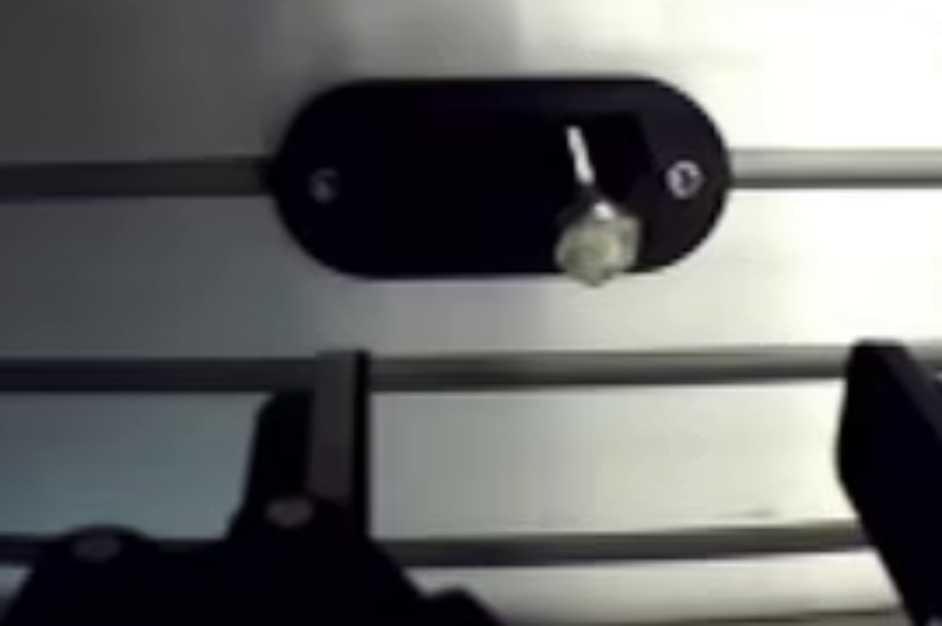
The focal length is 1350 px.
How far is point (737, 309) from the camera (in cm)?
32.1
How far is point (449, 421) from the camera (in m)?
0.330
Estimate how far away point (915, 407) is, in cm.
15.0
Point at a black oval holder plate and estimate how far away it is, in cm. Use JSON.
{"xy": [421, 187], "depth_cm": 29.9}
